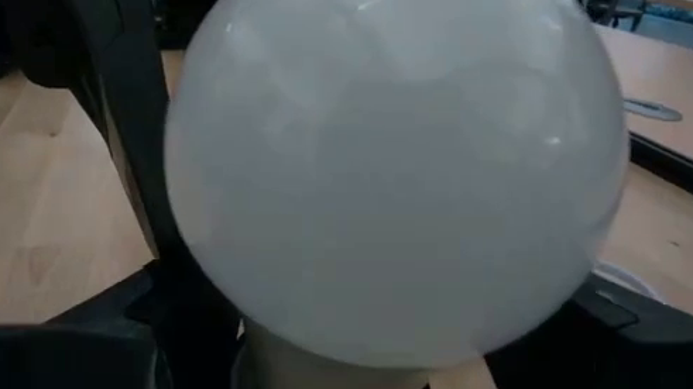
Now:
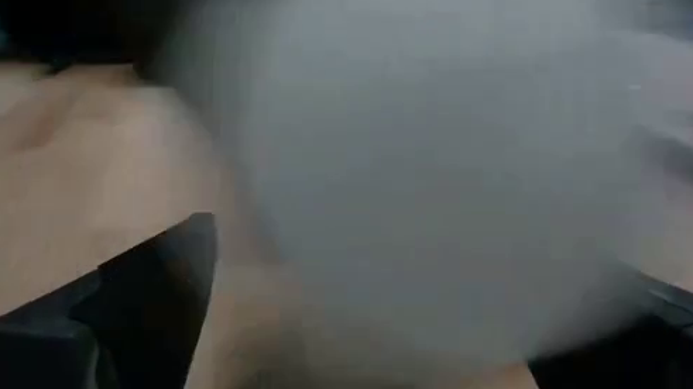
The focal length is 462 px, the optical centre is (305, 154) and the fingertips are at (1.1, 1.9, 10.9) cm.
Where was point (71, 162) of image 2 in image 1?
[3, 179]
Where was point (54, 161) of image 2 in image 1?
out of view
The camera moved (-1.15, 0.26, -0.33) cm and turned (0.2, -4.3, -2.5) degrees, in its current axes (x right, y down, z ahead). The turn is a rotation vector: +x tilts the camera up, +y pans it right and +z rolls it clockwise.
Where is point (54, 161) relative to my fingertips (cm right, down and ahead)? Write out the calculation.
Same point in image 1: out of view, so can't triangulate
Estimated depth ≈ 29.7 cm
Right of the camera ≈ -16.3 cm
Down from the camera ≈ 0.4 cm
From the fingertips = (right, down, depth) − fingertips = (-16.3, 0.4, 29.7) − (1.1, 1.9, 10.9) = (-17.4, -1.5, 18.8) cm
Is that point where the fingertips would close? no
